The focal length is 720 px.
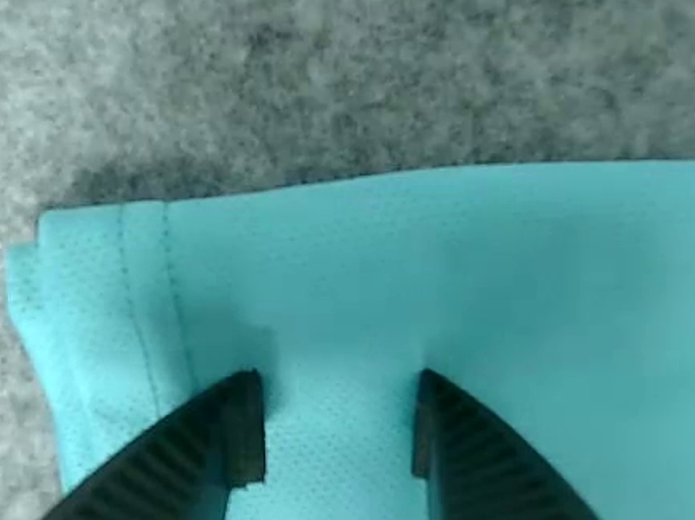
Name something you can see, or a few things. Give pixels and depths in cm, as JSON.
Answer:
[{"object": "teal shirt", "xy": [516, 307], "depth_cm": 11.9}]

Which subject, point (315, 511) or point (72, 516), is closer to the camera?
point (72, 516)

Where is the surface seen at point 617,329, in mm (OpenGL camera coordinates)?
(44, -11, -120)

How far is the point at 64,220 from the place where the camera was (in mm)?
109

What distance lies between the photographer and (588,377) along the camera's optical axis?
0.123 meters

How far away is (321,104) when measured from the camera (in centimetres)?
11.1

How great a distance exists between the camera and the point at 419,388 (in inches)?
4.69

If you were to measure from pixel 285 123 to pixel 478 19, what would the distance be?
0.032 m

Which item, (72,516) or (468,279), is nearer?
(72,516)

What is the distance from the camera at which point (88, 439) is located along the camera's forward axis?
0.387 feet

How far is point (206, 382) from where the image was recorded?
0.388 feet

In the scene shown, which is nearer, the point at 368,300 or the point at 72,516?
the point at 72,516

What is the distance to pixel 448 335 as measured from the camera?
4.70 inches

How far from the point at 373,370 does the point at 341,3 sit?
0.189 ft

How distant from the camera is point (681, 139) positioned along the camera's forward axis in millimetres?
116

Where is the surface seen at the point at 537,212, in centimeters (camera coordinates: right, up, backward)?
(3.0, 0.7, -11.5)

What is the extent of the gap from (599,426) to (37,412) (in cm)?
9.6

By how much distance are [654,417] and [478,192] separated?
0.163 ft
